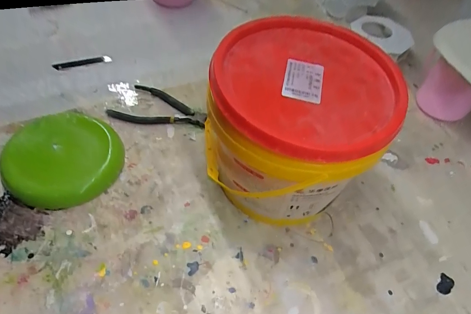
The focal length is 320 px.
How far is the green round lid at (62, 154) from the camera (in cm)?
43.8
